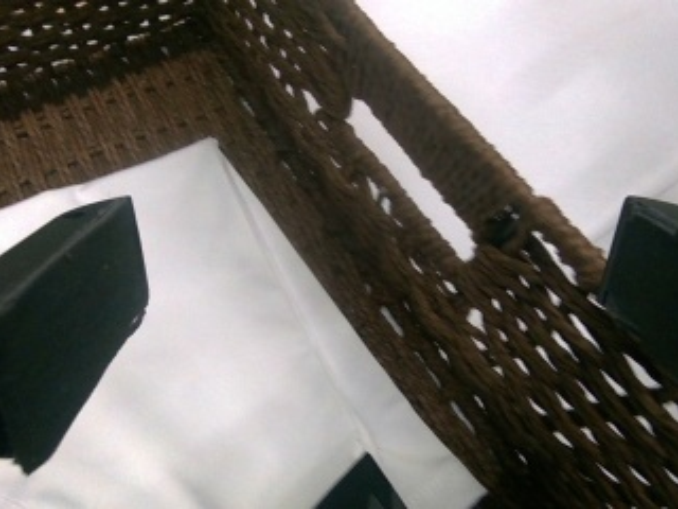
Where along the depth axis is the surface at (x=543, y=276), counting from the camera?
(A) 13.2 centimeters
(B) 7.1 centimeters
(A)
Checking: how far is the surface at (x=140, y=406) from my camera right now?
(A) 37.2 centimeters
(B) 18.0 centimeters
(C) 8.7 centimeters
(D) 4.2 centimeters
(B)
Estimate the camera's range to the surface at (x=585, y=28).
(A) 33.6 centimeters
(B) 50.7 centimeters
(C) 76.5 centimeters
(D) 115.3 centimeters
(A)
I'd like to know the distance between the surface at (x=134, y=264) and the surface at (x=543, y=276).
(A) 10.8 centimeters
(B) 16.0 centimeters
(A)
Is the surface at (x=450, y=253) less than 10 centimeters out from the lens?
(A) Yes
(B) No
(B)
